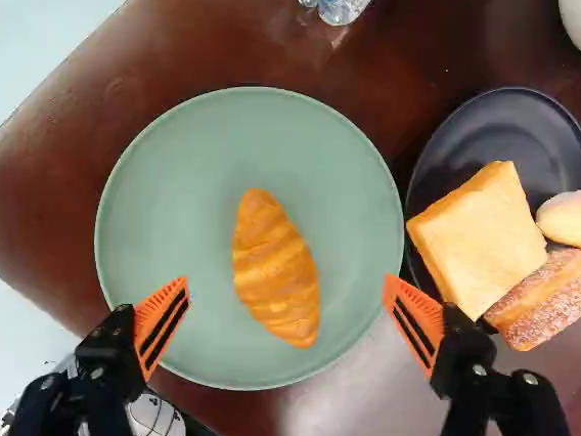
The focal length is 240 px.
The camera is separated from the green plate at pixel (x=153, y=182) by 18.8 cm.
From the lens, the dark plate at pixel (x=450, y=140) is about 23.7 cm away.
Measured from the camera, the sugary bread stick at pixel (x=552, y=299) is 21.9 cm away.
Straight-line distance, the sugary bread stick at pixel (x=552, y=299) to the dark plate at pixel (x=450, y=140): 17.1 cm.
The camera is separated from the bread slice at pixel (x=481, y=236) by 21.8 cm.
